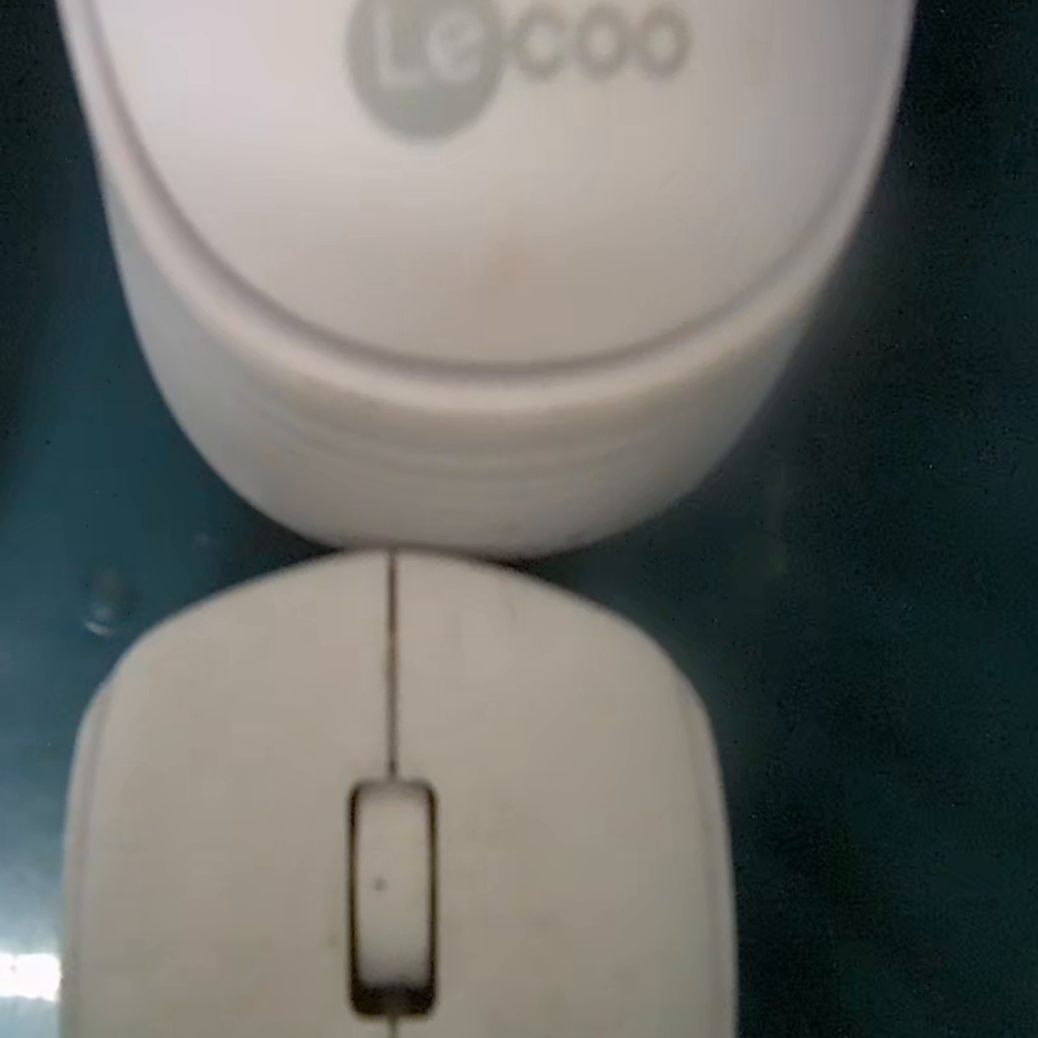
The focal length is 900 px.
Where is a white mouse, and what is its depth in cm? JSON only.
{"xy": [397, 846], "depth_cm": 6.8}
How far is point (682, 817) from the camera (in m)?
0.070
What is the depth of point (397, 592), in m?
0.070
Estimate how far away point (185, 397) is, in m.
0.071
